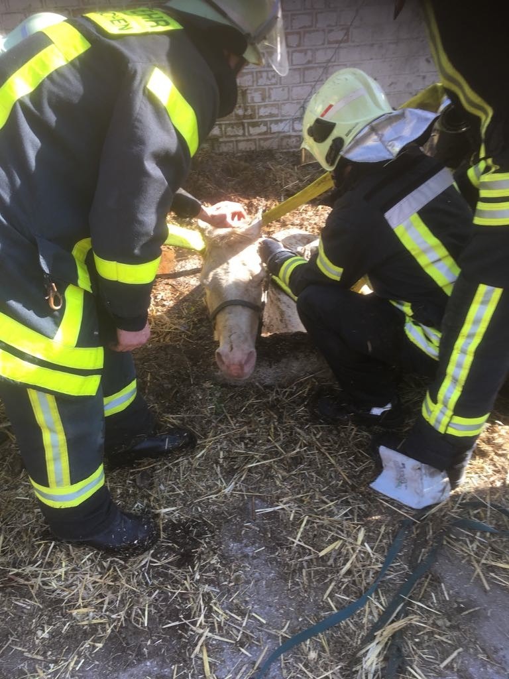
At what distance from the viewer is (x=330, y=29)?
601 cm

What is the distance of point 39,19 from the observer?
2154mm

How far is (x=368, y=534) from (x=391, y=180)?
1959 mm

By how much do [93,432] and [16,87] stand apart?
1.46m

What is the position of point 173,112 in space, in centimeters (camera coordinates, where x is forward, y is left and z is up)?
(187, 30, 85)

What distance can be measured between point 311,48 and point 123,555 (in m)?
5.97

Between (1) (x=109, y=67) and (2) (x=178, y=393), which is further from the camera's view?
(2) (x=178, y=393)

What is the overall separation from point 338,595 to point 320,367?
1.73m

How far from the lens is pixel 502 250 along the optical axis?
7.53 ft

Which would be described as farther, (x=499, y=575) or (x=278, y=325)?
(x=278, y=325)

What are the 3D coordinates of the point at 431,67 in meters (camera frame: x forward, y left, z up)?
(6.34, -2.24, 3.44)

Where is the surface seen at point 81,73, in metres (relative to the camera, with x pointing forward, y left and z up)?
(1.85, 0.64, 0.98)

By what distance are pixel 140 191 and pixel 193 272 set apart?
3.01 metres

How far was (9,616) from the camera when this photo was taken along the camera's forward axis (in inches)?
97.4

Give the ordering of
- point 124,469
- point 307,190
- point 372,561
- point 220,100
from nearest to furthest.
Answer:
point 220,100 → point 372,561 → point 124,469 → point 307,190

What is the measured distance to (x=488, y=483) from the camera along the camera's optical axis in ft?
9.71

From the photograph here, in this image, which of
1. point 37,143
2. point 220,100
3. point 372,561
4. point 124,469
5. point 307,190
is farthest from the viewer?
point 307,190

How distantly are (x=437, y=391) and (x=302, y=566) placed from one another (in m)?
1.17

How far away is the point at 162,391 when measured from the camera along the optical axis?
3.67 metres

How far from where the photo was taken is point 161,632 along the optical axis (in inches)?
93.9

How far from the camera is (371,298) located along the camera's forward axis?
325 cm

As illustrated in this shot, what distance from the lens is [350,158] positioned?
9.13 ft

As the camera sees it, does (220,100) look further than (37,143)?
Yes
